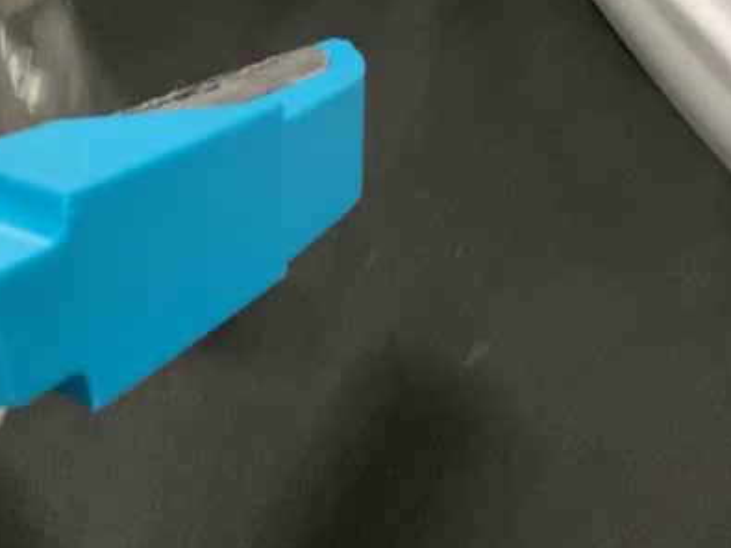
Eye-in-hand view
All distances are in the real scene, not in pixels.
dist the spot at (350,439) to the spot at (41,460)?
86 mm
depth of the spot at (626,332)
277 mm
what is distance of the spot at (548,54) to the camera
369 mm
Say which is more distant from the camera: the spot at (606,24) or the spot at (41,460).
the spot at (606,24)
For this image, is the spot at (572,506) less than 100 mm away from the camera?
no
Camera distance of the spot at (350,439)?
239 mm
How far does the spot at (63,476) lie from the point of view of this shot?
221 mm
